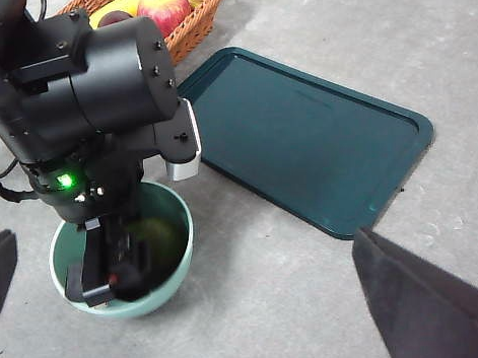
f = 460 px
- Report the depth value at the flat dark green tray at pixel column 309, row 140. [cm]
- 46.9 centimeters
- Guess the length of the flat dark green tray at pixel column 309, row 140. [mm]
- 271 millimeters
